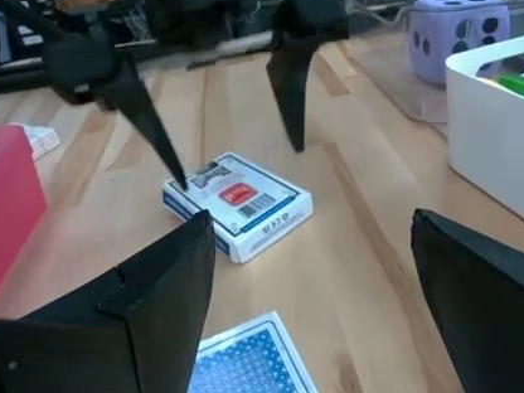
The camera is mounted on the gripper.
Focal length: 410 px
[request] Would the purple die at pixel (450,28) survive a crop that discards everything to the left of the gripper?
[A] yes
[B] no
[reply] [A]
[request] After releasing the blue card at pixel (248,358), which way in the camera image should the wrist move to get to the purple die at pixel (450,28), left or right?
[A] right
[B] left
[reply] [A]
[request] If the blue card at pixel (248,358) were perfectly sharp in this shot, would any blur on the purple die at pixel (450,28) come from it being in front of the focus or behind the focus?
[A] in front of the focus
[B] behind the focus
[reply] [B]
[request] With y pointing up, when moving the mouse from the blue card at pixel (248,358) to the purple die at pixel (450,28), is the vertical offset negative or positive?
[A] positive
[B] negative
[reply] [A]
